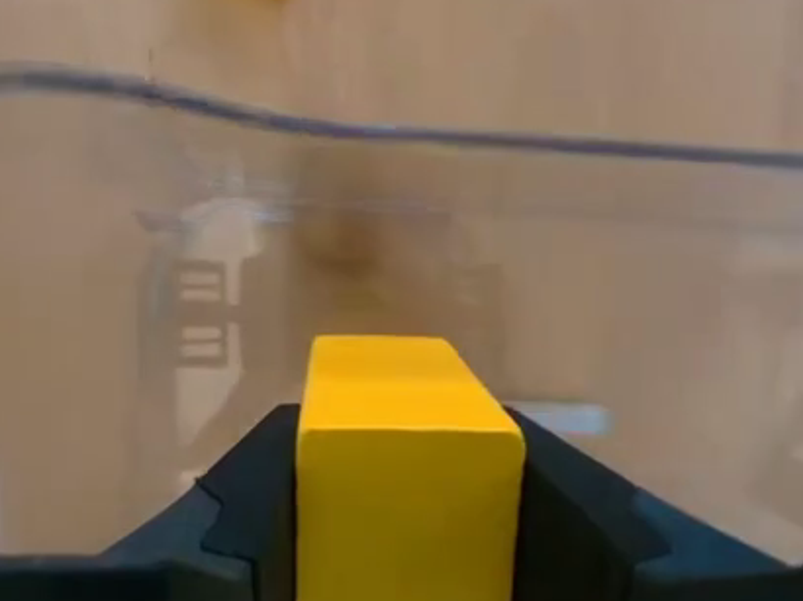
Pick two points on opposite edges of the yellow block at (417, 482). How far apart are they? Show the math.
True size ≈ 2.9 cm
Edges: (295, 480), (519, 485)
Size in pixels = sqrt((519 - 295)^2 + (485 - 480)^2) = 224 px
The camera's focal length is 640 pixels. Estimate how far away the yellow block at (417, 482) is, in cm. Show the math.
Distance from the camera = focal length * true size / size in pixels = 640 * 2.9 / 224 = 8.3 cm
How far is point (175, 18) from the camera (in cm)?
19.0
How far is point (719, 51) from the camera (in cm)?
21.3
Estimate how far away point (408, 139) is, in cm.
20.3
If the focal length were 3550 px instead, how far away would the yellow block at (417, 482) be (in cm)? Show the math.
Distance from the camera = focal length * true size / size in pixels = 3550 * 2.9 / 224 = 46.0 cm
